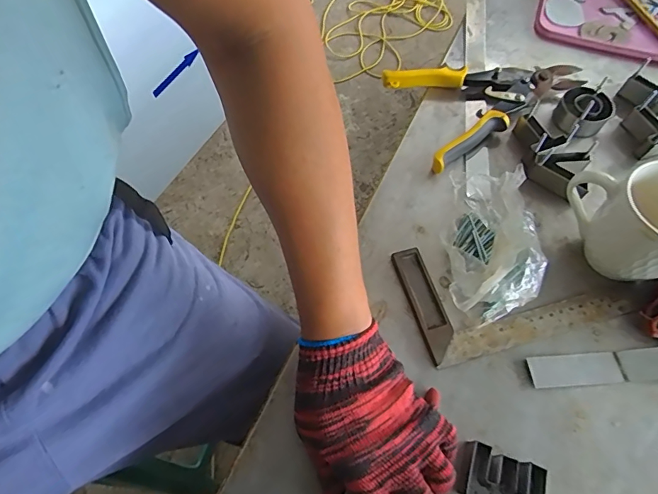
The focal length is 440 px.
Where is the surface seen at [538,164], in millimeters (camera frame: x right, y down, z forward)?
(222, -91, 475)

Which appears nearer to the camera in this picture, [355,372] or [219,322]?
[355,372]

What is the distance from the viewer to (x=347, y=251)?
1.114 ft

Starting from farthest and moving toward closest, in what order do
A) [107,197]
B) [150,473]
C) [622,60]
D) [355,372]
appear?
[150,473], [622,60], [355,372], [107,197]

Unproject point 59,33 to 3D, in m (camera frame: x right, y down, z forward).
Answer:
(-0.136, -0.108, 0.205)

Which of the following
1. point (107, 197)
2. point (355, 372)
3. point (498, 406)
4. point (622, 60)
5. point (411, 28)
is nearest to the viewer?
point (107, 197)

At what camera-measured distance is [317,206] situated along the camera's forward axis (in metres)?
0.309

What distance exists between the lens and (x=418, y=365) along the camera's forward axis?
1.355 ft

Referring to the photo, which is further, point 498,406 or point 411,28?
point 411,28

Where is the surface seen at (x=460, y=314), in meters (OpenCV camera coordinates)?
(0.122, 0.061, 0.428)

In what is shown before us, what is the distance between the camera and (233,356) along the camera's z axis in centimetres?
42.9

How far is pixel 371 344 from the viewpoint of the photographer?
1.212ft

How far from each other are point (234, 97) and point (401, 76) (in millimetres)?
317

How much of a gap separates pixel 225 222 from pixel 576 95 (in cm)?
101.3

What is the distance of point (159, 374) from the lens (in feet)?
1.308

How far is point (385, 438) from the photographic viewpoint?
0.341 m

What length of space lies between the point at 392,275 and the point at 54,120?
1.059 feet

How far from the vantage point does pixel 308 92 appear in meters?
0.271

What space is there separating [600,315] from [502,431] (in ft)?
0.480

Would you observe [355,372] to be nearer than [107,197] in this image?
No

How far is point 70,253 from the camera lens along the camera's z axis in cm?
30.5

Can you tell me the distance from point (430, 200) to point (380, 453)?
0.867 feet

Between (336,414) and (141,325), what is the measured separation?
183 mm
